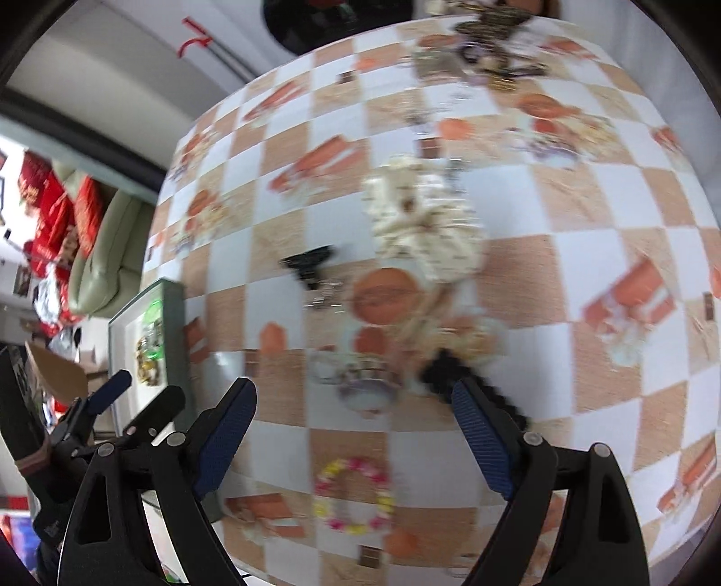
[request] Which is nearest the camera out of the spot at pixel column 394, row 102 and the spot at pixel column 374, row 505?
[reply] spot at pixel column 374, row 505
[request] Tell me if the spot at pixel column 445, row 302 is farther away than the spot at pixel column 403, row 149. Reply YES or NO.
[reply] NO
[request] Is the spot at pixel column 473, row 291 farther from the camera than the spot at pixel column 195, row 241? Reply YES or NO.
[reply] NO
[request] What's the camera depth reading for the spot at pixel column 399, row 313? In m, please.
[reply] 0.193
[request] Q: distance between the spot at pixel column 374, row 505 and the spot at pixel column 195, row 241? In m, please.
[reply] 0.347
